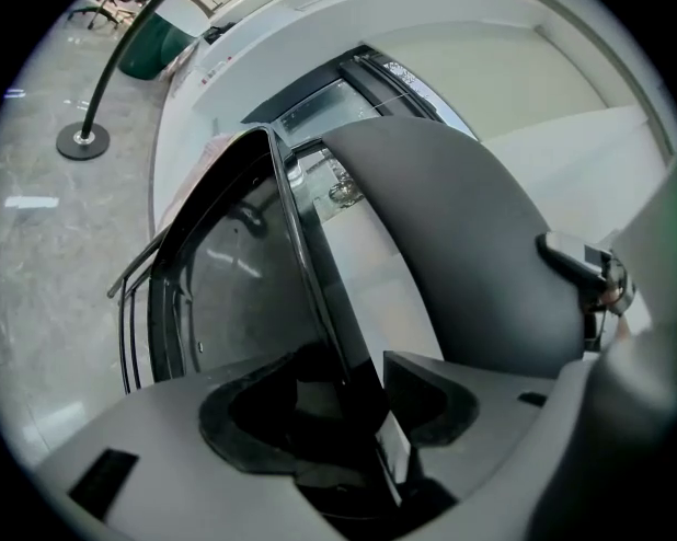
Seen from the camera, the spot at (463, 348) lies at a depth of 12 cm.
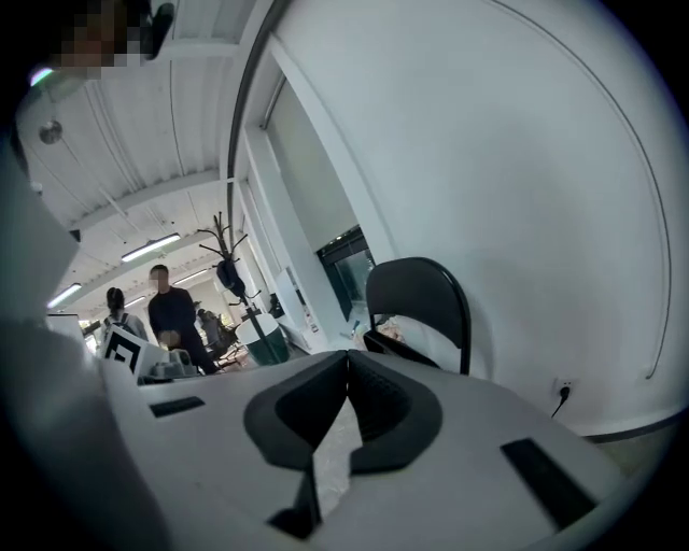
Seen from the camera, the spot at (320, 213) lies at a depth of 105 cm.
